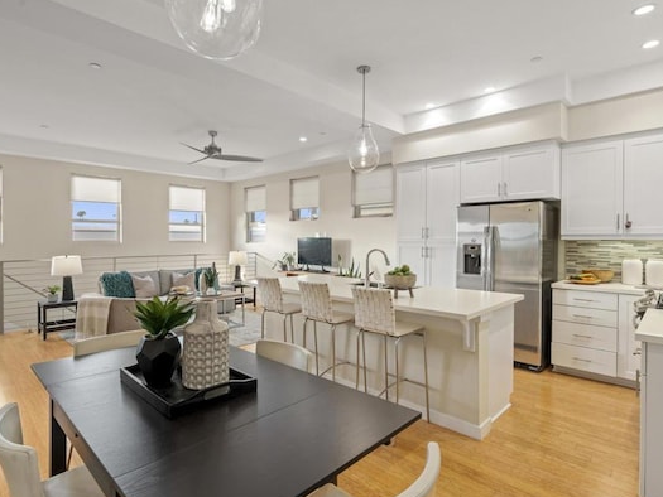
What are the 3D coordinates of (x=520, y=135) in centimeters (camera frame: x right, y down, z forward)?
(201, -120, 417)

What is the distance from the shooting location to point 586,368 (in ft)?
12.6

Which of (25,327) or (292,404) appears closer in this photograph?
(292,404)

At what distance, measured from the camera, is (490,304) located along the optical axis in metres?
2.72

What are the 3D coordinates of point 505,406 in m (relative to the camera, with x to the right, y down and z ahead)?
(1.38, 1.25, 3.11)

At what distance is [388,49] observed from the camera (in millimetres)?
3368

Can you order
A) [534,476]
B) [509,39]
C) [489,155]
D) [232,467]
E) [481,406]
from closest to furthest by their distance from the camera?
[232,467]
[534,476]
[481,406]
[509,39]
[489,155]

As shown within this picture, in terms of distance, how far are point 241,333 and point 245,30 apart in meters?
4.65

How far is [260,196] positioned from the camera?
8.51 m

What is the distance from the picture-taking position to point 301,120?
5.17m

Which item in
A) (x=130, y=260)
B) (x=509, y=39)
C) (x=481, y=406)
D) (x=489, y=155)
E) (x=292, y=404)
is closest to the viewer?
(x=292, y=404)

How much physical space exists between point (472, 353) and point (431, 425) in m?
0.65

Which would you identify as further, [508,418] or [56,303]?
[56,303]

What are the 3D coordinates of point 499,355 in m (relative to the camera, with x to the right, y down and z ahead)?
(1.26, 0.80, 2.95)

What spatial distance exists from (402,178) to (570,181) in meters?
1.94

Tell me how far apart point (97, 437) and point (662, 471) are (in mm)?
2411

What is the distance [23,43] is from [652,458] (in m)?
4.97

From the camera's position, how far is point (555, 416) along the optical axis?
3.04m

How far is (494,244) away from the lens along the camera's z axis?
4.28 meters

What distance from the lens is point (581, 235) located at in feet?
13.4

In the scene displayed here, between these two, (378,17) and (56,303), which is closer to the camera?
(378,17)

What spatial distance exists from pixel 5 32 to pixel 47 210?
4.59 metres

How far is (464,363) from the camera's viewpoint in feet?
8.97
